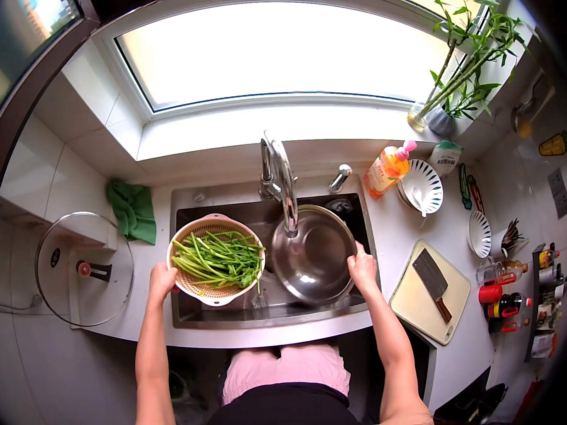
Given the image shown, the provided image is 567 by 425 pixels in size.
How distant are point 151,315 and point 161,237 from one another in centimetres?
30.1

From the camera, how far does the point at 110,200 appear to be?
57.2cm

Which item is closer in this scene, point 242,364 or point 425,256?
point 242,364

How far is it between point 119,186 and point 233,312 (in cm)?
61.5

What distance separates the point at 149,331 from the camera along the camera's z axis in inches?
13.88

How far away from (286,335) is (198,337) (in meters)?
0.260

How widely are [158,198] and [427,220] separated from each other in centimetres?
95.9

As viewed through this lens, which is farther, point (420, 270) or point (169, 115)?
point (420, 270)

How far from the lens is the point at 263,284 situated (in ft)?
2.608

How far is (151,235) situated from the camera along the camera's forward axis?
2.019 feet

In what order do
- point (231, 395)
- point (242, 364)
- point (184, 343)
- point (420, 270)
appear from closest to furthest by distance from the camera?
point (231, 395)
point (242, 364)
point (184, 343)
point (420, 270)

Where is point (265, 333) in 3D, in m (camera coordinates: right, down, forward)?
(-0.043, 0.343, 0.548)

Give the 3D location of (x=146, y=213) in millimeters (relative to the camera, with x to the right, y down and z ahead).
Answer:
(-465, 5, 643)

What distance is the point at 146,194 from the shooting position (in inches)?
25.72

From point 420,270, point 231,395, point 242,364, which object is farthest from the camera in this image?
point 420,270

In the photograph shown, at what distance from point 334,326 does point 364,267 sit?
0.675 feet

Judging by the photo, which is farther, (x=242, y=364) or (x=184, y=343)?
(x=184, y=343)

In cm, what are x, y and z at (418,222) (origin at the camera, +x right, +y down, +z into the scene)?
(49.9, 3.7, 69.0)

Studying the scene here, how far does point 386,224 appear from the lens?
68.5 cm

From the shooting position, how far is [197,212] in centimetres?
69.4

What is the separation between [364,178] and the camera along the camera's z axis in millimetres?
715

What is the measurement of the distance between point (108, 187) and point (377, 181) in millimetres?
883

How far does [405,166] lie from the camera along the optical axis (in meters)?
0.574
